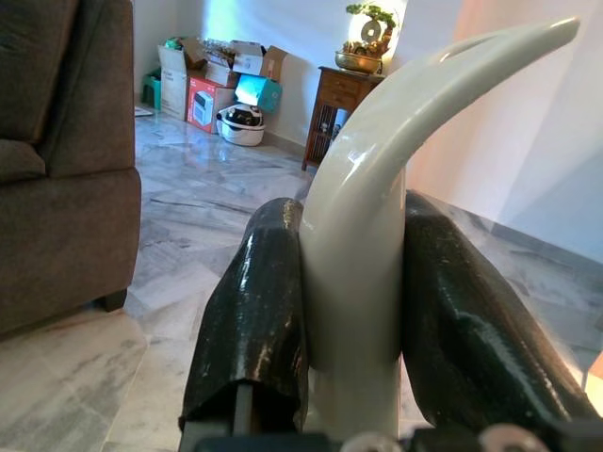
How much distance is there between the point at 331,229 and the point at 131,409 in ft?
3.167

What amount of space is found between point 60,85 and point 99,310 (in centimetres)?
63.3

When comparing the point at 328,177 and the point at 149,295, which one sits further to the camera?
the point at 149,295

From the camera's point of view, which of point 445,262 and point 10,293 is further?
point 10,293

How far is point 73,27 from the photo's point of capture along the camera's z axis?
2.628 feet

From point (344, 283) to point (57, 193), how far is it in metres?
0.939

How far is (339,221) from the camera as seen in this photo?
0.063 meters

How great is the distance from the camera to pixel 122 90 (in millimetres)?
860

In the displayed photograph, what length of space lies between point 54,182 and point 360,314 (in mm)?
941

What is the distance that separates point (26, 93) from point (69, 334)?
1.998ft

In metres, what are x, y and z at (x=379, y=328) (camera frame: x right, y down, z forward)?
(0.014, 0.020, 0.071)

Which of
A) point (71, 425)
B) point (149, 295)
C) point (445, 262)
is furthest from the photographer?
point (149, 295)

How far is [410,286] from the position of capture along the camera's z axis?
0.067m

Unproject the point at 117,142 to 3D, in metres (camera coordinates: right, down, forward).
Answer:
(-0.430, -0.180, 0.885)

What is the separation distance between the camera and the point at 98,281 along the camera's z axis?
97.9cm

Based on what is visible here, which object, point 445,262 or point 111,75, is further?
point 111,75

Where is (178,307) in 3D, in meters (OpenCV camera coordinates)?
(-0.383, 0.271, 1.179)

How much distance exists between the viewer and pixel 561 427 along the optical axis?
6.1 cm

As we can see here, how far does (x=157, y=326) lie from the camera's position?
1.093 metres

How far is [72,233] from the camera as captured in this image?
0.869m

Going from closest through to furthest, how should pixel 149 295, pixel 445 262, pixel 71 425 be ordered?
pixel 445 262 → pixel 71 425 → pixel 149 295

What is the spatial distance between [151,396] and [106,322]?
0.989 ft

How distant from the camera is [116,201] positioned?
2.988 ft
